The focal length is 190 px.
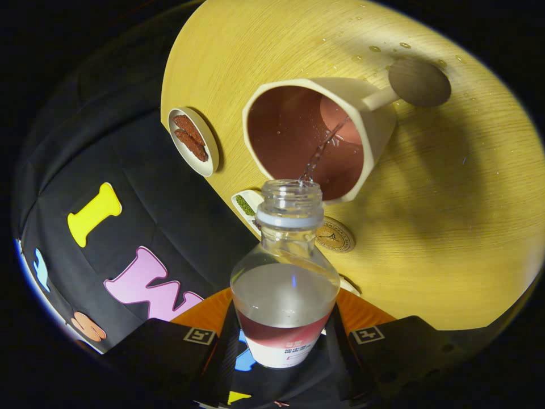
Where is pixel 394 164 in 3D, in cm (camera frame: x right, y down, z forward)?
(12.4, -4.9, 15.7)

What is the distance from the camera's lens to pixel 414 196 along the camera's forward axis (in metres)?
0.16

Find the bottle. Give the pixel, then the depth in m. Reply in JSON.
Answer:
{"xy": [283, 295], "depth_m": 0.079}

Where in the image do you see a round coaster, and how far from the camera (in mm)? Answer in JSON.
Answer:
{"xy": [335, 236], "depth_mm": 318}

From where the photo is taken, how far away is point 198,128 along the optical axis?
0.30 meters

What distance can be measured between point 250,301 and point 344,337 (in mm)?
53

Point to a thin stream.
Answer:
(322, 150)

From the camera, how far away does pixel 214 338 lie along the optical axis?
62 millimetres

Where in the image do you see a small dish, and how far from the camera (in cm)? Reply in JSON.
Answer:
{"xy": [193, 141], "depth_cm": 38.7}

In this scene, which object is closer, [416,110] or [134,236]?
[416,110]

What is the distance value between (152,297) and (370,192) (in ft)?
2.52

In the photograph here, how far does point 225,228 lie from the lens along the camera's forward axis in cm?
67.7

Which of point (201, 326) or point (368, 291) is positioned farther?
point (368, 291)

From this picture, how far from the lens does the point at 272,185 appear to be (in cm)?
8.7

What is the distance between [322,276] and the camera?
8.7 cm

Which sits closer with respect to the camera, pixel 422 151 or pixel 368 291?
pixel 422 151

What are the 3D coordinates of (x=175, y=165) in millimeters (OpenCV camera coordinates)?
(-390, -181, 661)

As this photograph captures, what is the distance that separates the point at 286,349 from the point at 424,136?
0.22m

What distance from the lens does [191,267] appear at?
594 mm

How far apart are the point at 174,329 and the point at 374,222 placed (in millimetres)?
270

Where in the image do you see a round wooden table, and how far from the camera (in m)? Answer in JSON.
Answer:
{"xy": [429, 228], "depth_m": 0.171}

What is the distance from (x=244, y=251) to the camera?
0.68 m
